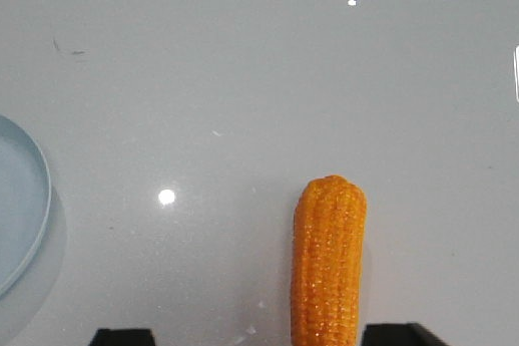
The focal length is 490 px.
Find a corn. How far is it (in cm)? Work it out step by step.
Position in the image: (329, 282)
Edge pixels: (291, 281), (360, 286)
Size in the image = √((360 − 291)² + (286 − 281)²) = 69 px
Physical size ≈ 4.1 cm
Depth = focal length × physical size ÷ size in the image = 490 × 4.1 ÷ 69 = 29.1 cm
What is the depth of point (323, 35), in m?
0.44
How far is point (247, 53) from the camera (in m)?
0.43
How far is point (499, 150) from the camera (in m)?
0.38
